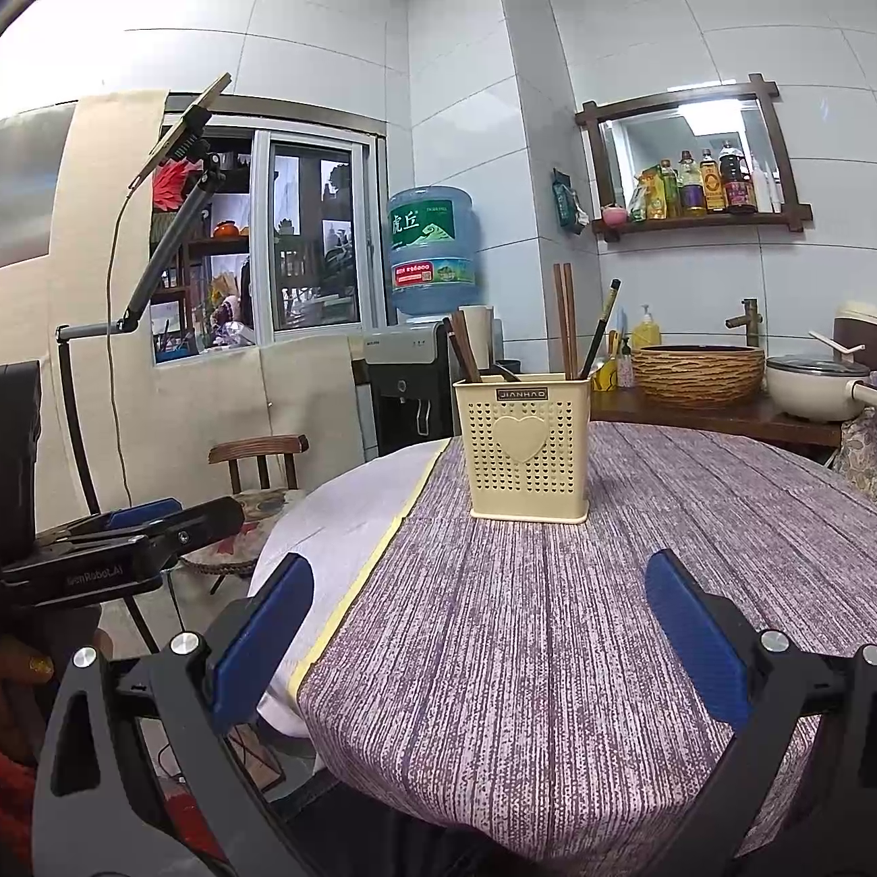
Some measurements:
[request] If the cream utensil holder at (527, 430) were picked up and set down at the woven basin at (685, 376), which way would it have moved across the image: left or right?
[reply] right
[request] versus the cream utensil holder at (527, 430), is the woven basin at (685, 376) farther or closer in camera depth?
[reply] farther
[request] Looking at the gripper camera image, is the cream utensil holder at (527, 430) wider than 5.7 cm? Yes or no?
[reply] yes
